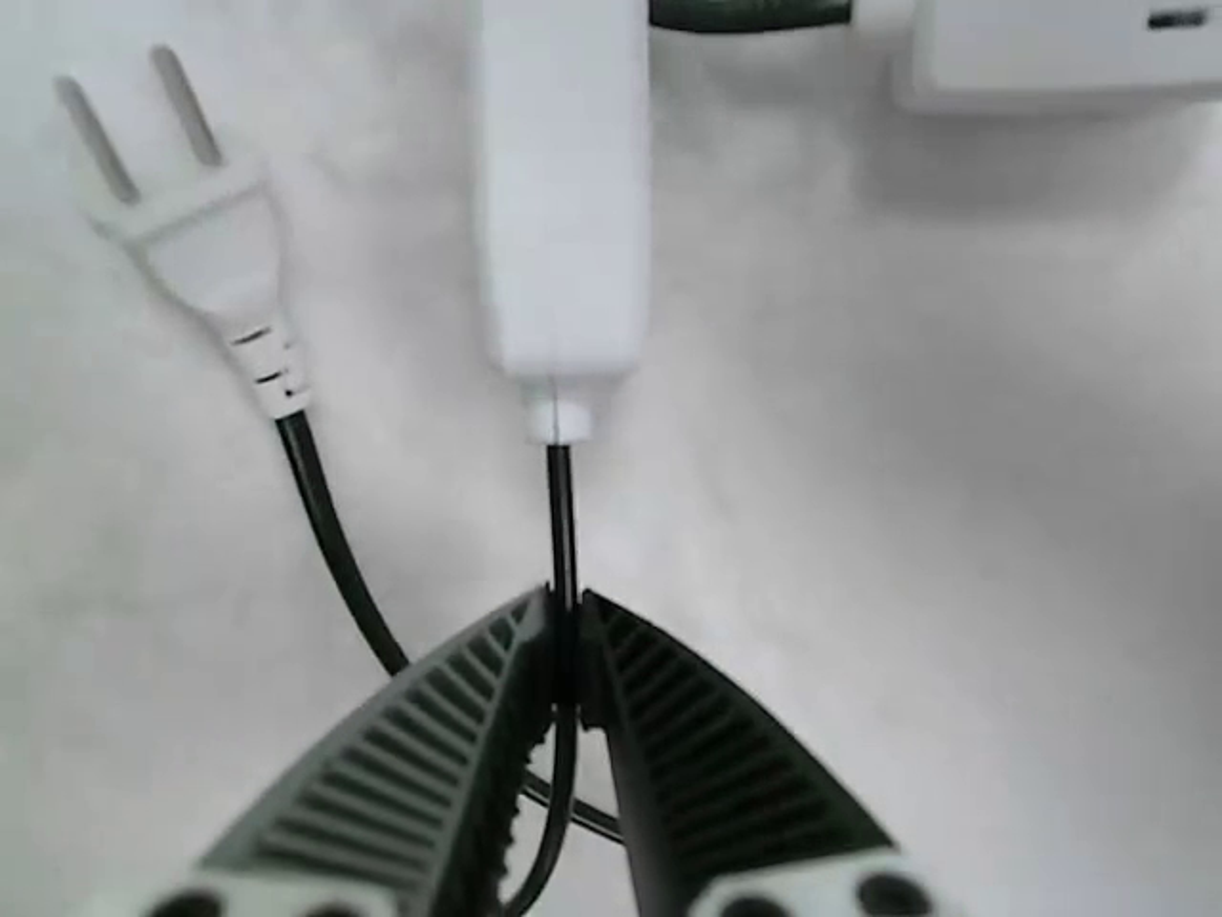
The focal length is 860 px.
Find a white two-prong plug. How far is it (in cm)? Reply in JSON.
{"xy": [201, 237], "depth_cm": 14.3}
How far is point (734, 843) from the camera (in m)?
0.08
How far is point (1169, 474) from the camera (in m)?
0.15
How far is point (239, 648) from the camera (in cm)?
16.6
